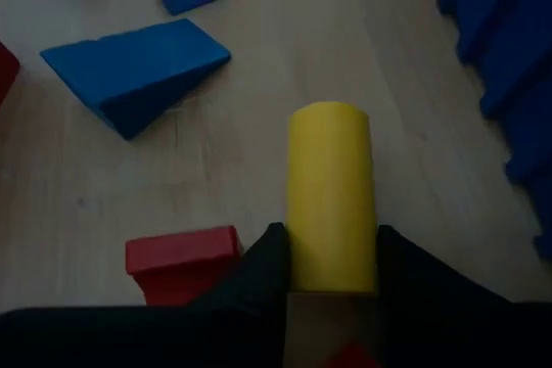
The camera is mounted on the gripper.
Which side of the fingers is the blue wedge at (135, 66) on, and how far over? Answer in millimeters.
=> left: 71
how much distance between gripper fingers and the red block at (181, 256)
Answer in millimeters.
=> 47
What is the forward (approach-axis) distance from the jaw tips to the blue wedge at (135, 66)? Answer in millimeters.
=> 36
How far is the blue wedge at (135, 66) displaced vertically from the end effector's aim, in the end effector frame? Answer in millimeters.
=> up: 54
